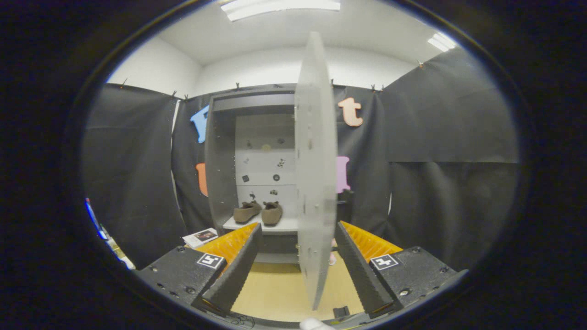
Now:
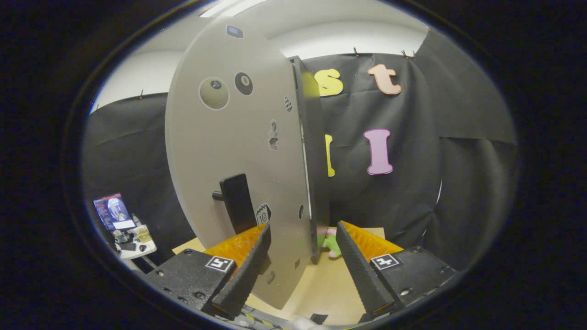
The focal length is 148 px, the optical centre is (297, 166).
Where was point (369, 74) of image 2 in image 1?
[339, 106]
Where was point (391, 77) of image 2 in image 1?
[357, 110]
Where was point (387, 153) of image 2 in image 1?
[346, 176]
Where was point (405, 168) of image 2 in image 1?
[360, 188]
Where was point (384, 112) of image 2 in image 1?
[346, 141]
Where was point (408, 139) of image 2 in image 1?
[364, 164]
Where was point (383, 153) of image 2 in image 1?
[343, 175]
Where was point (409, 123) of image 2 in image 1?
[366, 151]
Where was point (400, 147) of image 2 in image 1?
[356, 170]
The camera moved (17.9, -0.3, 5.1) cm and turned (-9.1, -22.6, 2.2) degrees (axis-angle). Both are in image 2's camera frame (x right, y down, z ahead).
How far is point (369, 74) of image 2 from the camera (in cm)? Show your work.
Match in image 1: (339, 106)
Lens distortion: too large to triangulate
Depth ≈ 69.3 cm
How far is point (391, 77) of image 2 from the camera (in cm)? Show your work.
Match in image 1: (357, 110)
Lens distortion: too large to triangulate
Depth ≈ 62.6 cm
